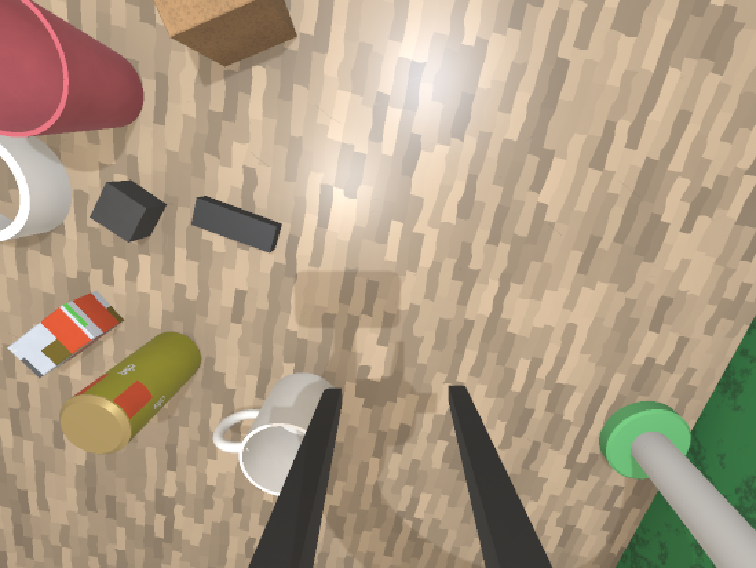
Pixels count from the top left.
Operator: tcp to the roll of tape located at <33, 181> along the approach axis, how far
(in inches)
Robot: 9.1
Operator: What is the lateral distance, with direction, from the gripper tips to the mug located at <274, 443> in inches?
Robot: left 4.8
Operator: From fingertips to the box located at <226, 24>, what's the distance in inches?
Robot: 10.8
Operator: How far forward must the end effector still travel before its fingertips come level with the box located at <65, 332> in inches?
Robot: 8.8
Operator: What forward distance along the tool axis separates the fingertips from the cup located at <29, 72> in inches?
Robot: 9.1
